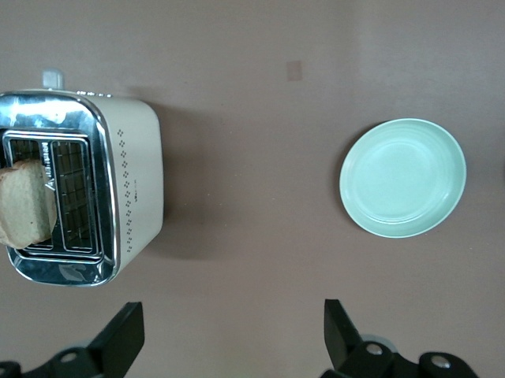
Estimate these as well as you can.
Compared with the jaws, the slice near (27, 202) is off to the left.
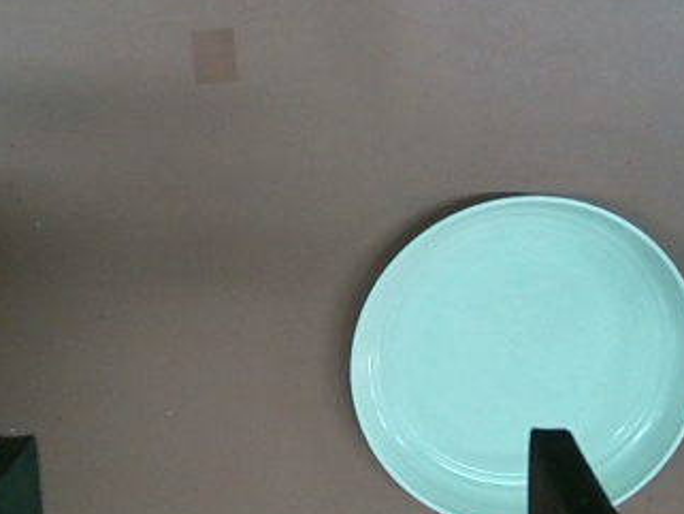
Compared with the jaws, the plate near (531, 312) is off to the right.
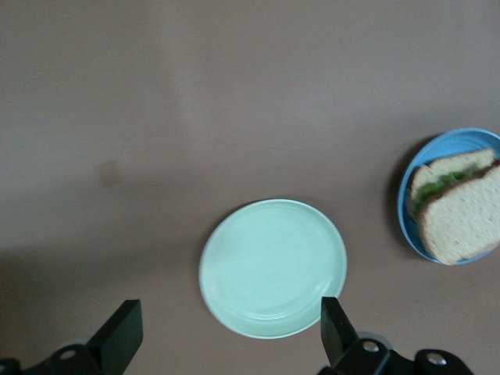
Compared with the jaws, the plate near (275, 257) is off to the right.
